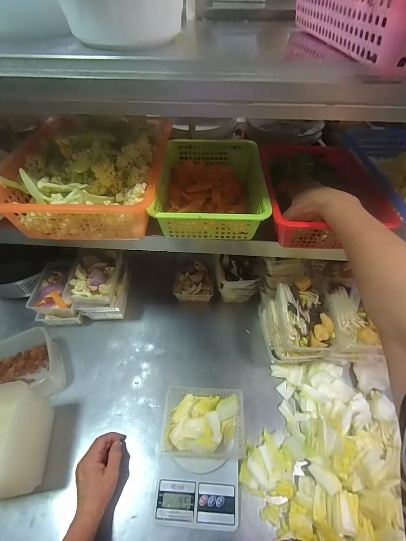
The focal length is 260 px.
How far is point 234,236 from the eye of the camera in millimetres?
458

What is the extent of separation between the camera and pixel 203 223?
1.426ft

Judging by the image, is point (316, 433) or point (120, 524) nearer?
point (120, 524)

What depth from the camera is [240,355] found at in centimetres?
67.7

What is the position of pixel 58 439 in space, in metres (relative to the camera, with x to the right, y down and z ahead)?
(-0.303, 0.356, 0.544)

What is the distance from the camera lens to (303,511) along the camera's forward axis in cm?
46.4

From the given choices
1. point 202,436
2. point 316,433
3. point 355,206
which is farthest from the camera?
point 316,433

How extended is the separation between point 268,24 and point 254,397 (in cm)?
82.2

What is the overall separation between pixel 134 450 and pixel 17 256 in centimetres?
59.5

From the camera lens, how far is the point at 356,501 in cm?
46.9

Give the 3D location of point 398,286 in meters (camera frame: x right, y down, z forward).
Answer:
(0.199, 0.016, 0.263)

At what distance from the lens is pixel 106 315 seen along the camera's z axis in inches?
28.11

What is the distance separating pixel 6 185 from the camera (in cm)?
41.8

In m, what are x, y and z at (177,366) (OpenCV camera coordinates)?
(-0.064, 0.242, 0.653)

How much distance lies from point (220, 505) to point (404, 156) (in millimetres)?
763

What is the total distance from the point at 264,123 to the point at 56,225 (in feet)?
2.06

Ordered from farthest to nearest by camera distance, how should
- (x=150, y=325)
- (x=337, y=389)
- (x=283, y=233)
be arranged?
1. (x=150, y=325)
2. (x=337, y=389)
3. (x=283, y=233)

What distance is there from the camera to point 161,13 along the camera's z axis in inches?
11.08

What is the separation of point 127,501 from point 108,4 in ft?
2.43

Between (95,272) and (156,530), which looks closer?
(156,530)

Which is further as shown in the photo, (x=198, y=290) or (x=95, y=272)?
(x=198, y=290)

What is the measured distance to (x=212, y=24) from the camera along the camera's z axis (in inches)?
21.86

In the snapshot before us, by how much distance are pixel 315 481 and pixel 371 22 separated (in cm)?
67.8
